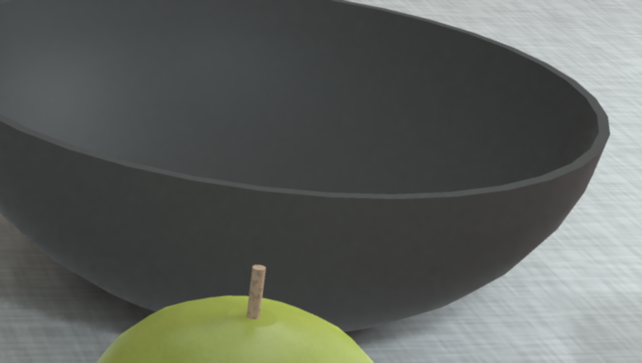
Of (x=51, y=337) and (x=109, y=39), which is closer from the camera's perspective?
(x=51, y=337)

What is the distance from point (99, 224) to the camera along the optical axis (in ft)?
1.581

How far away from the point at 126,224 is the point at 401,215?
0.065 m

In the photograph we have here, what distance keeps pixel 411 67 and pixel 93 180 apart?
175 millimetres

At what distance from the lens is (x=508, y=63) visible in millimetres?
604

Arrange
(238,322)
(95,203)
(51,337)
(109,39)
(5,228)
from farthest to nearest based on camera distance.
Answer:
(109,39), (5,228), (51,337), (95,203), (238,322)

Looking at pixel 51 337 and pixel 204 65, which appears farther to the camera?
pixel 204 65

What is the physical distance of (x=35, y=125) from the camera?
588mm

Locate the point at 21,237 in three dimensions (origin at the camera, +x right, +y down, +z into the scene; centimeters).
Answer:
(-8.4, 1.6, 57.3)

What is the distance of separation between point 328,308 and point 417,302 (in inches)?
0.97

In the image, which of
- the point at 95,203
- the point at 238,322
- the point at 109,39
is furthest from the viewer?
the point at 109,39

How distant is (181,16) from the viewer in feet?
2.060

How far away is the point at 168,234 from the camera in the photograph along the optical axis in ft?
1.558

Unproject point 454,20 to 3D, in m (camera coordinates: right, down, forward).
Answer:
(0.056, -0.068, 0.858)

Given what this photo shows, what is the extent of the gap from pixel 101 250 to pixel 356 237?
0.063 meters

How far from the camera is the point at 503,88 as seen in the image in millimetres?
604

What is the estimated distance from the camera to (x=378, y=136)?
0.622 m

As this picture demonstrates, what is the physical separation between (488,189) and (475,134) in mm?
124

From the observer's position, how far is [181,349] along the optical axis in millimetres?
376

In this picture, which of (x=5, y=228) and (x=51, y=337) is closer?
(x=51, y=337)

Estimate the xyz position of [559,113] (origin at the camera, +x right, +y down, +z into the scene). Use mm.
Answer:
(68, -19, 580)

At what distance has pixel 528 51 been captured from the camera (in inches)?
32.55
